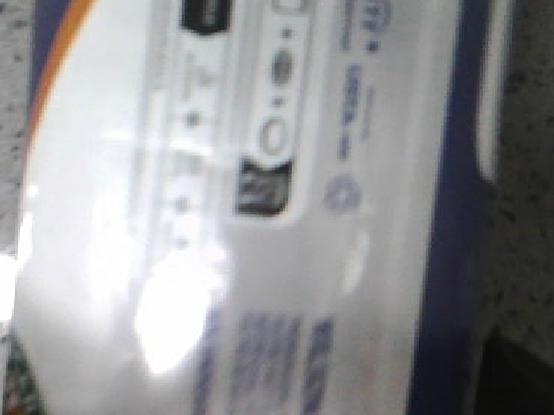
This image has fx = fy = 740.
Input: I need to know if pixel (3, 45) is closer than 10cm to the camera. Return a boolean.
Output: false
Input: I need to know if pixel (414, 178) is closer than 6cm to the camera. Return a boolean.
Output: false
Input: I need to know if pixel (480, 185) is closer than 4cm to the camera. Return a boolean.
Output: false
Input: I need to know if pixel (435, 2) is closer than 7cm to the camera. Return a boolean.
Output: false
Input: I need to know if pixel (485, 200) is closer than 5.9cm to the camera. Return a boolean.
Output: false
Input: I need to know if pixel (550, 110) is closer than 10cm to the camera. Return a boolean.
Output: false
